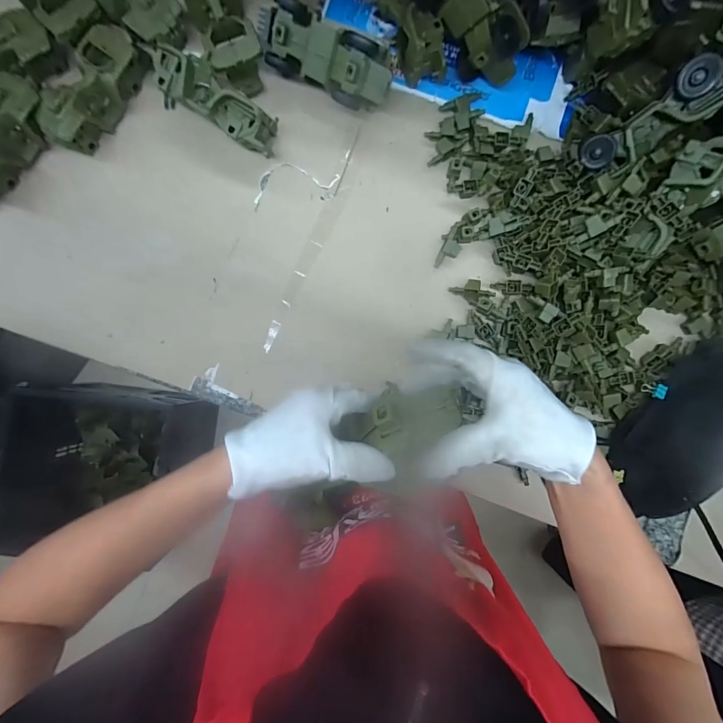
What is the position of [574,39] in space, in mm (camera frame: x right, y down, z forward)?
(296, -447, 497)

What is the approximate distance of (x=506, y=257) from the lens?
21.07 inches

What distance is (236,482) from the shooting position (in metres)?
0.252

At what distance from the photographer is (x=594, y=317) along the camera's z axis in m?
0.531

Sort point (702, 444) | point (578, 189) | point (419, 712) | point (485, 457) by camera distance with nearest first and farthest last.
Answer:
point (419, 712) → point (485, 457) → point (702, 444) → point (578, 189)

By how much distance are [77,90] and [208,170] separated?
0.192m

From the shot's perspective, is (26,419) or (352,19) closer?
(352,19)

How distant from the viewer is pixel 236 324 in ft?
1.840

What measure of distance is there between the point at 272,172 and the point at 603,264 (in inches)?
20.04

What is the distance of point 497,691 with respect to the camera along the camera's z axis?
16.5cm

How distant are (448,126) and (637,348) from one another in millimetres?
459

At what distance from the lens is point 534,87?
573 mm

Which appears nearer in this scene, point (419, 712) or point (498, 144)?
point (419, 712)

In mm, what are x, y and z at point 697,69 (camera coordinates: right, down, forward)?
(399, -347, 426)

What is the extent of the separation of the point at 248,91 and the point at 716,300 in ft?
2.516

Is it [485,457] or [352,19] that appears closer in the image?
[485,457]

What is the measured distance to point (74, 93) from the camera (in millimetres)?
500

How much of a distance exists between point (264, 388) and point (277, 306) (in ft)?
0.428

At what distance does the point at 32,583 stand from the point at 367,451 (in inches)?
9.53

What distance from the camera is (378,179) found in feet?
1.868

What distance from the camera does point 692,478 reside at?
0.461 meters

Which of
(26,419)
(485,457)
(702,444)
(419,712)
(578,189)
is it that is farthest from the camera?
(26,419)

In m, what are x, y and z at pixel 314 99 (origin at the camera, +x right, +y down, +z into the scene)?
(-0.073, -0.410, 0.560)
